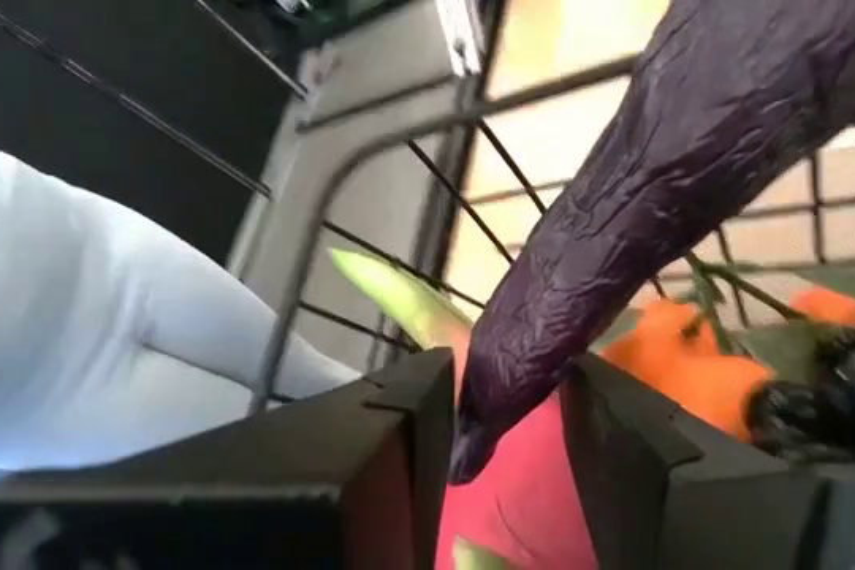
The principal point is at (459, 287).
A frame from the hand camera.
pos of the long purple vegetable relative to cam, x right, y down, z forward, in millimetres (43, -29, 70)
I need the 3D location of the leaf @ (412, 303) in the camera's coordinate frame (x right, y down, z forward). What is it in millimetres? (-13, 7, 160)
